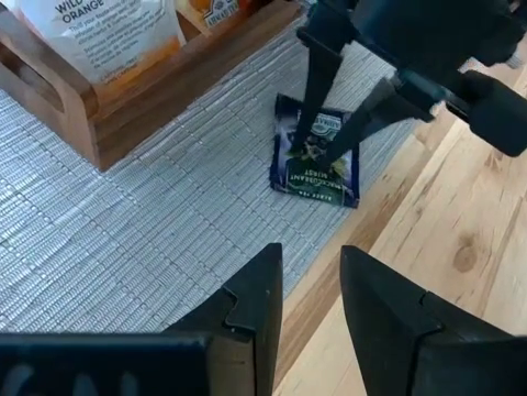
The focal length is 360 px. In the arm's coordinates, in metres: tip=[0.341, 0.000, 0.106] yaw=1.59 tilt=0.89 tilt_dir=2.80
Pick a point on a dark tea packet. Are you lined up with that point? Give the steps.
Dark tea packet: pixel (315, 165)
Where the gripper would land if lowered straight down: (231, 313)
Gap right in the image ≈ 0.050 m
Gap up in the image ≈ 0.100 m
Image right, in the arm's axes = (cos(yaw), sin(yaw)) = (cos(1.59), sin(1.59)) = (-0.019, 1.000)
Image up, in the arm's axes = (-sin(yaw), cos(yaw)) = (-1.000, -0.019)
Move = gap right × image right + gap up × image up = 0.050 × (-0.019, 1.000) + 0.100 × (-1.000, -0.019) = (-0.101, 0.048) m
Target = tip + move = (0.341, 0.000) + (-0.101, 0.048) = (0.240, 0.048) m
Distance to move = √((-0.101)² + 0.048²) = 0.112 m
Lined up (within 0.02 m)? 0.112 ≥ 0.02, so no
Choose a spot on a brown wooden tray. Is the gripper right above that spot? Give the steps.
Brown wooden tray: pixel (141, 81)
Where the gripper would land if lowered straight down: (231, 313)
Gap right in the image ≈ -0.065 m
Gap up in the image ≈ 0.095 m
Image right, in the arm's axes = (cos(yaw), sin(yaw)) = (cos(1.59), sin(1.59)) = (-0.019, 1.000)
Image up, in the arm's axes = (-sin(yaw), cos(yaw)) = (-1.000, -0.019)
Move = gap right × image right + gap up × image up = -0.065 × (-0.019, 1.000) + 0.095 × (-1.000, -0.019) = (-0.094, -0.067) m
Target = tip + move = (0.341, 0.000) + (-0.094, -0.067) = (0.247, -0.067) m
Distance to move = √((-0.094)² + (-0.067)²) = 0.115 m
Lined up (within 0.02 m)? 0.115 ≥ 0.02, so no
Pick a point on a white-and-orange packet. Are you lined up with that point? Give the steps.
White-and-orange packet: pixel (97, 31)
Where the gripper would land if lowered straight down: (231, 313)
Gap right in the image ≈ -0.085 m
Gap up in the image ≈ 0.100 m
Image right, in the arm's axes = (cos(yaw), sin(yaw)) = (cos(1.59), sin(1.59)) = (-0.019, 1.000)
Image up, in the arm's axes = (-sin(yaw), cos(yaw)) = (-1.000, -0.019)
Move = gap right × image right + gap up × image up = -0.085 × (-0.019, 1.000) + 0.100 × (-1.000, -0.019) = (-0.098, -0.087) m
Target = tip + move = (0.341, 0.000) + (-0.098, -0.087) = (0.243, -0.087) m
Distance to move = √((-0.098)² + (-0.087)²) = 0.131 m
Lined up (within 0.02 m)? 0.131 ≥ 0.02, so no
